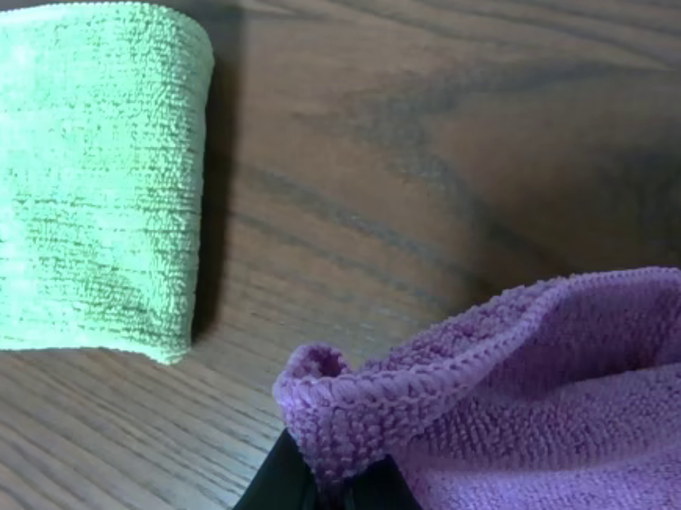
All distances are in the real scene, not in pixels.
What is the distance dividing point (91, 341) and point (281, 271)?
7.5 cm

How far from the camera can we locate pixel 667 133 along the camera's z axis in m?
0.16

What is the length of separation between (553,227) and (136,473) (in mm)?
184

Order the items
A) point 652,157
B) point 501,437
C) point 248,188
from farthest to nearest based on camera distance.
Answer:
point 248,188
point 652,157
point 501,437

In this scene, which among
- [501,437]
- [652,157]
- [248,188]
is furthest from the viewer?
[248,188]

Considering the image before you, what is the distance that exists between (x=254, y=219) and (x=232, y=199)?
0.044 ft

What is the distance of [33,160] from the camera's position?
7.82 inches

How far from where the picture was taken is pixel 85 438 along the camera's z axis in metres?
0.21

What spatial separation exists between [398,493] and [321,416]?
0.01m

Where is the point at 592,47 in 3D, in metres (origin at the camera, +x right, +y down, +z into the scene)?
(0.085, -0.070, 0.172)

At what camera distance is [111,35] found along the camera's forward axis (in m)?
0.18

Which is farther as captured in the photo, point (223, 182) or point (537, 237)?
point (223, 182)

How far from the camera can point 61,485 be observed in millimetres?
213

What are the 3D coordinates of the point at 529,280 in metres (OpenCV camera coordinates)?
(0.062, 0.008, 0.169)

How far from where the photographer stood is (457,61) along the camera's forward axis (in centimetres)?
18.6

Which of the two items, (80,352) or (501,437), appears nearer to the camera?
(501,437)

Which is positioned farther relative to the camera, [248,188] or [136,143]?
[248,188]

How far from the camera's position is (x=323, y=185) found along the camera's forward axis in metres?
0.20

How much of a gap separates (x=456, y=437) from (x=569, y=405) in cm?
3.5

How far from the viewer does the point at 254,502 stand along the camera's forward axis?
0.06 meters

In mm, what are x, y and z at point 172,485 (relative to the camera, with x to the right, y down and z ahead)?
(-66, 91, 197)

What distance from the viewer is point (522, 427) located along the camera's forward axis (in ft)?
0.46

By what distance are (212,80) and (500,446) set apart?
7.01 inches
